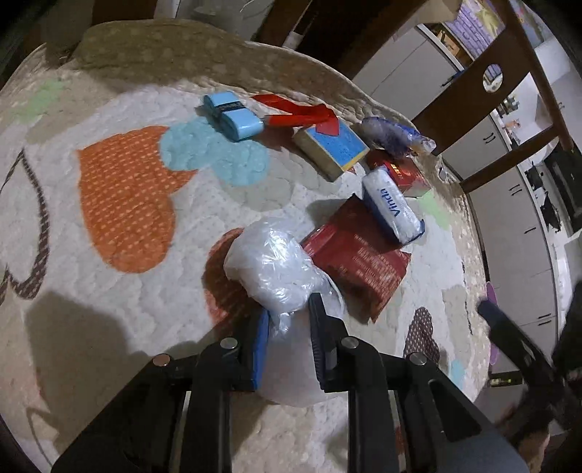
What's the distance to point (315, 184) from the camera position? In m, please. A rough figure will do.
0.18 metres
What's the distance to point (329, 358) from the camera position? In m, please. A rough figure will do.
0.08 metres
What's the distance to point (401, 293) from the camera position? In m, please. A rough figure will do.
0.19 metres
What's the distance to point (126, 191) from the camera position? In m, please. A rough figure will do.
0.12 metres
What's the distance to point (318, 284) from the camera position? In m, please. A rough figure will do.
0.13 metres
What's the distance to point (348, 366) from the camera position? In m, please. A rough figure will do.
0.07 metres
